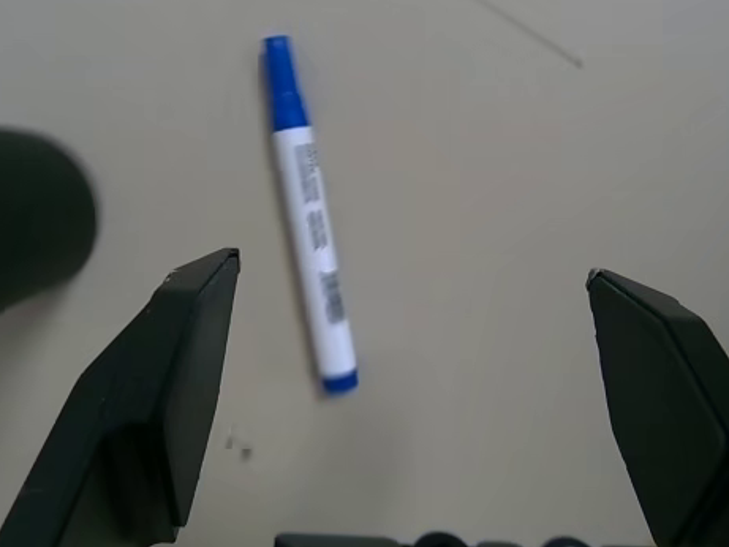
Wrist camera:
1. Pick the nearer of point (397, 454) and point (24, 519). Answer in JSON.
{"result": "point (24, 519)"}
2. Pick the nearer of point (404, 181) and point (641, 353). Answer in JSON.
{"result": "point (641, 353)"}
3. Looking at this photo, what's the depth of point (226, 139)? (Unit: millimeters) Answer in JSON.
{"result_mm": 233}
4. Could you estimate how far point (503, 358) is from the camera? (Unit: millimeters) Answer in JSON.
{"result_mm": 245}
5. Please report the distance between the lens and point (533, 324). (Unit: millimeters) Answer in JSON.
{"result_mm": 242}
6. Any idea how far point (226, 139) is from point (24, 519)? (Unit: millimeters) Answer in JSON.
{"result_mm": 186}
